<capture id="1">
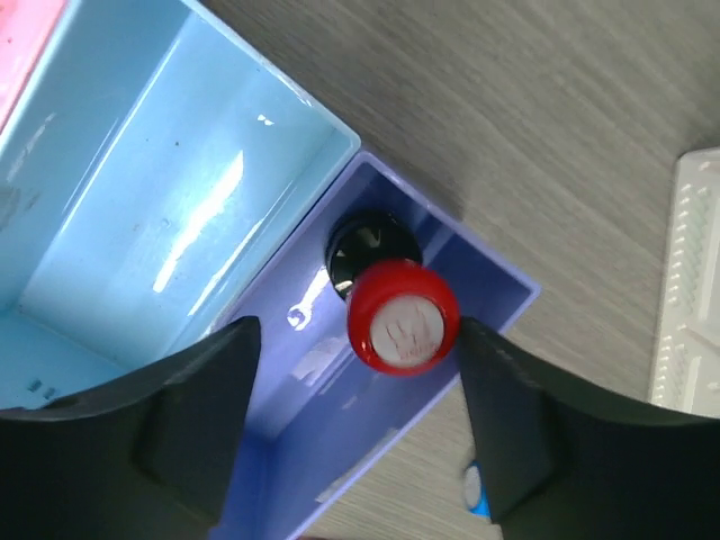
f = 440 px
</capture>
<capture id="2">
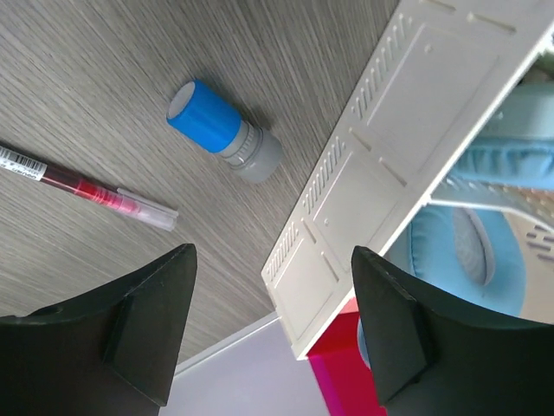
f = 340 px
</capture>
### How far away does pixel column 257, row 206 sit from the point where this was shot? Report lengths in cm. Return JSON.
{"estimate_cm": 26.4}

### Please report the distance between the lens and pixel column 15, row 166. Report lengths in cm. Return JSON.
{"estimate_cm": 17.1}

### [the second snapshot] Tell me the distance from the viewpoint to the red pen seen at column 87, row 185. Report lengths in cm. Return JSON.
{"estimate_cm": 19.5}

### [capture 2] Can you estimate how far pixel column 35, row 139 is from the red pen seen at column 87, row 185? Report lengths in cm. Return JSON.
{"estimate_cm": 3.4}

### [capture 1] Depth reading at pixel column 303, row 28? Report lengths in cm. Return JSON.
{"estimate_cm": 16.9}

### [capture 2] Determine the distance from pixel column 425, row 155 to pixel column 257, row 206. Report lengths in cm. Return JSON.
{"estimate_cm": 13.2}

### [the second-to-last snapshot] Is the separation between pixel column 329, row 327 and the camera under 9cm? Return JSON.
{"estimate": false}

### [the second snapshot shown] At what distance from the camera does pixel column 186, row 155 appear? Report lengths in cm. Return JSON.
{"estimate_cm": 21.2}

